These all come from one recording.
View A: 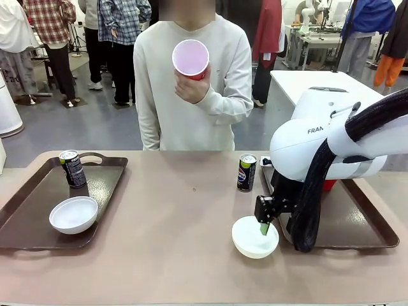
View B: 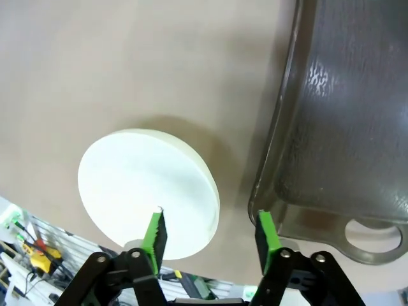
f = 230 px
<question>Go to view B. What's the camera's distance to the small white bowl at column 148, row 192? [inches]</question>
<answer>6.4 inches</answer>
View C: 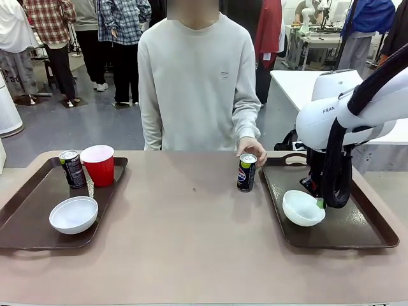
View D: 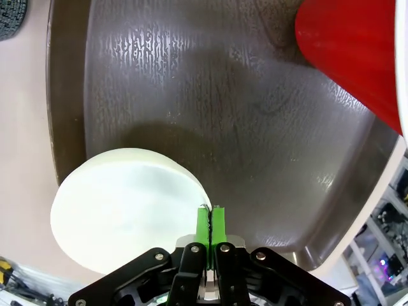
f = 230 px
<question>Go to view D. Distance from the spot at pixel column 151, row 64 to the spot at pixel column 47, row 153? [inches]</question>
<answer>5.0 inches</answer>
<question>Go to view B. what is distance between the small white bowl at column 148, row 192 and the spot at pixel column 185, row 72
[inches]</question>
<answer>3.6 inches</answer>
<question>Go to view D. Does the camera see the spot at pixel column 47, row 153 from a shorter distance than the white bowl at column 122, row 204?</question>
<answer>nope</answer>
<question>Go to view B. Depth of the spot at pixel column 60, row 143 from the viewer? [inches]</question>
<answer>8.4 inches</answer>
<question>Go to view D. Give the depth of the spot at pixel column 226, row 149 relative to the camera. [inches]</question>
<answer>7.2 inches</answer>
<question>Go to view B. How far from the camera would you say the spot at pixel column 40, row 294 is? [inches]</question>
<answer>26.0 inches</answer>
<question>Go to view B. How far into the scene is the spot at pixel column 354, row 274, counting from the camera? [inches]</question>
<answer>9.0 inches</answer>
